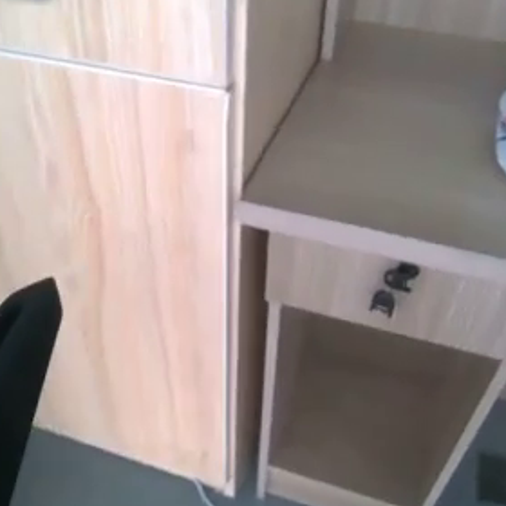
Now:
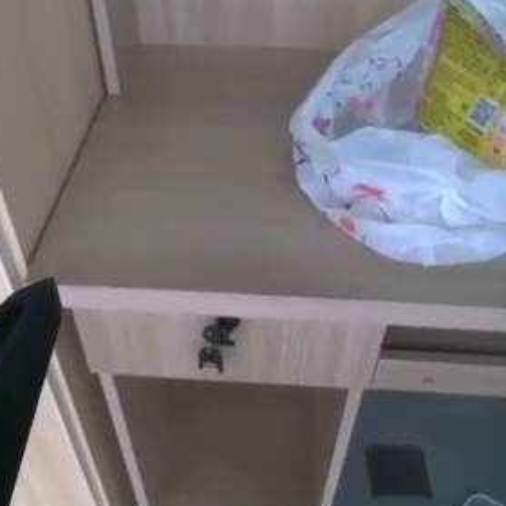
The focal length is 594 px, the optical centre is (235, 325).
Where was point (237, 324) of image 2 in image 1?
[416, 274]
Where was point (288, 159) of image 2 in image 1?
[489, 136]
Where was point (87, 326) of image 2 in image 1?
[278, 251]
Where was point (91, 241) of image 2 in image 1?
[298, 177]
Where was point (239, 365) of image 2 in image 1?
[406, 316]
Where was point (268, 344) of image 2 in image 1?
[440, 298]
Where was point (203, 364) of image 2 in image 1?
[374, 306]
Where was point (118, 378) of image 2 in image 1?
[285, 311]
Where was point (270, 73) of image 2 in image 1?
[475, 61]
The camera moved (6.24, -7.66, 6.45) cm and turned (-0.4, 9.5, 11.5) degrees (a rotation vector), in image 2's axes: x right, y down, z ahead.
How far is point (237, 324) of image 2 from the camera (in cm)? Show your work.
Match in image 1: (416, 274)
Lens distortion: small
Corrected for the turn = (416, 274) rotated by (0.4, -9.5, -11.5) degrees = (300, 247)
Shift in y = 247 - 324 = -77 px
Pixels from centre = 247 - 325 = -78 px
Depth = (focal length * move down - pixels from centre * move ahead) / shift = (594 * (-7.66) - (-78) * 6.45) / (-77) = (-4550.04 - (-503.1)) / (-77) = -4046.94 / (-77) = 52.6 cm
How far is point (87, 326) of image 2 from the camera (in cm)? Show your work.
Match in image 1: (278, 251)
Lens distortion: small
Corrected for the turn = (278, 251) rotated by (0.4, -9.5, -11.5) degrees = (164, 249)
Shift in x = 164 - 87 = 77 px
Pixels from centre = 164 - 235 = -71 px
Depth = (focal length * move right - pixels from centre * move ahead) / shift = (594 * 6.24 - (-71) * 6.45) / 77 = (3706.56 - (-457.95)) / 77 = 4164.51 / 77 = 54.1 cm
